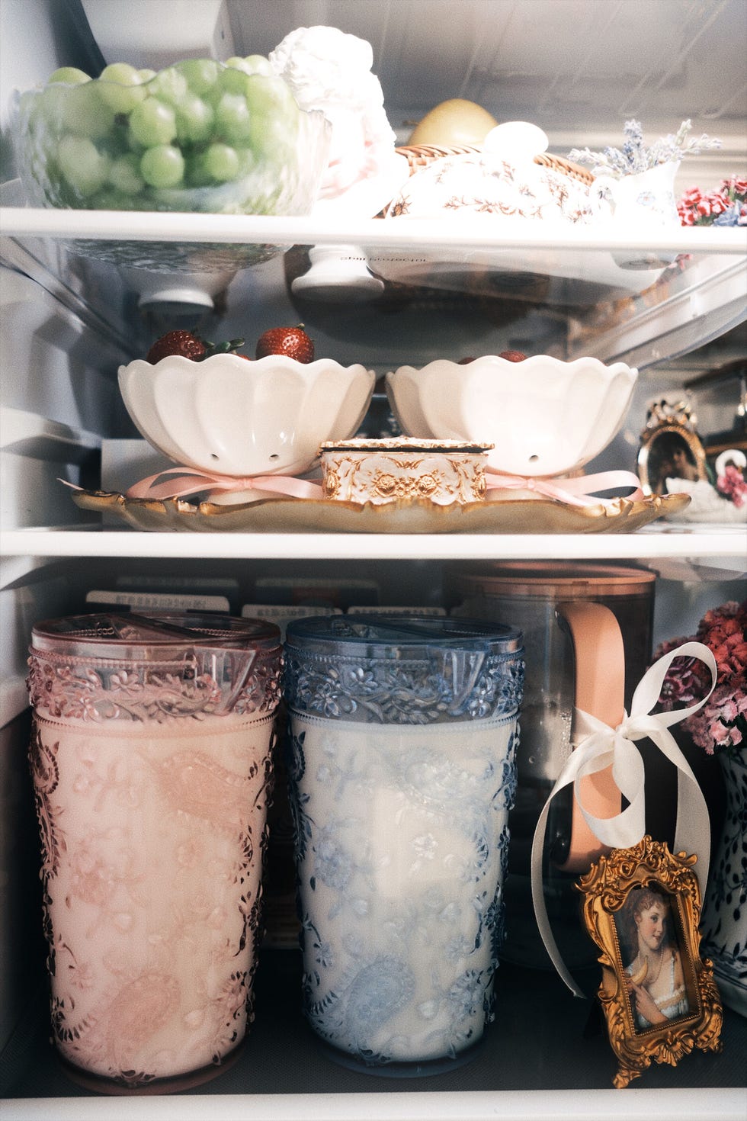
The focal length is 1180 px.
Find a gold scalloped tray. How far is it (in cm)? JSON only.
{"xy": [382, 518], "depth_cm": 60.7}
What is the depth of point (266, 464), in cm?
65.8
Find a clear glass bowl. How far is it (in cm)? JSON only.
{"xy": [173, 142], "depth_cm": 58.1}
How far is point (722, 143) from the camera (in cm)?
85.3
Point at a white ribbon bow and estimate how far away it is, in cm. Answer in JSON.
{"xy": [629, 784], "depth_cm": 64.7}
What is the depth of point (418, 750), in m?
0.62
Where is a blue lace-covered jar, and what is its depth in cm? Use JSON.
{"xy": [402, 827], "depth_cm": 62.0}
